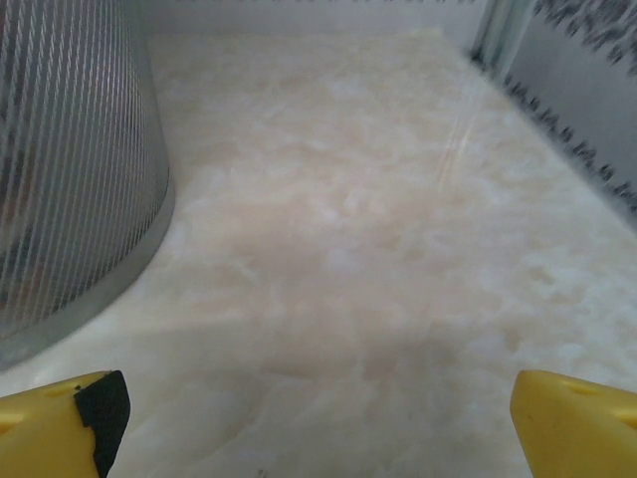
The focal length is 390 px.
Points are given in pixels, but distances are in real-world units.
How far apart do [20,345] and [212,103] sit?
8.90 inches

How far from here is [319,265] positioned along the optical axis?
0.682 ft

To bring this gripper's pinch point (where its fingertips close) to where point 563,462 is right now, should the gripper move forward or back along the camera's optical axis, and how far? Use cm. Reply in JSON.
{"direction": "back", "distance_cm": 1.7}

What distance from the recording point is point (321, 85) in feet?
1.138

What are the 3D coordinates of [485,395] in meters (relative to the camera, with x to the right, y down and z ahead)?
(0.071, 0.065, 0.165)

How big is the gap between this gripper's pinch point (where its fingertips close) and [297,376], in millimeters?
76

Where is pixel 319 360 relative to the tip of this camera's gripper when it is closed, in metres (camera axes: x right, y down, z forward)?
(0.000, 0.016, 0.078)

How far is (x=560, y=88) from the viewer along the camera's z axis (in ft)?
1.250

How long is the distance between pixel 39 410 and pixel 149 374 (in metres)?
0.097

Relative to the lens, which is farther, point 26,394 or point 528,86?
point 528,86

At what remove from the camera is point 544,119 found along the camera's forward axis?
0.405m

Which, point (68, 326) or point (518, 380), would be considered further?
point (68, 326)

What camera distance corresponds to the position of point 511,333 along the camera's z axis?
186 millimetres

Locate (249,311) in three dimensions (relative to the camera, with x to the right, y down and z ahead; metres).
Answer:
(-0.033, 0.032, 0.186)

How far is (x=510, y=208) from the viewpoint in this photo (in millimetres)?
249

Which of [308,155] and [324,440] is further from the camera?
[308,155]

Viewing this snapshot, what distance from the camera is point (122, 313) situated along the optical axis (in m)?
0.182

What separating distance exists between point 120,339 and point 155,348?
0.056ft

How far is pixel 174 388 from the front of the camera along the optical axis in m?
0.160

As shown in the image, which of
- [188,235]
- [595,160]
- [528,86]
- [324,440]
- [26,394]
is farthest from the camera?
[528,86]

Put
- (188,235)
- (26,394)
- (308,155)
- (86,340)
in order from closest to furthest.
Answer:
(26,394) → (86,340) → (188,235) → (308,155)

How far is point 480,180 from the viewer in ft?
0.874

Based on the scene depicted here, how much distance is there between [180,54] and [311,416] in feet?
1.185

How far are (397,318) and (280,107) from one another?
0.680 feet

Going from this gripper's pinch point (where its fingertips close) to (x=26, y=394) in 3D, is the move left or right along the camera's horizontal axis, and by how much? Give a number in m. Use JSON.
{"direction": "left", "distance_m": 0.059}

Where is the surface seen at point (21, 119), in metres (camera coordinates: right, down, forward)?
(-0.089, -0.037, 0.116)

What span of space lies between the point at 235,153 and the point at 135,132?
0.101 meters
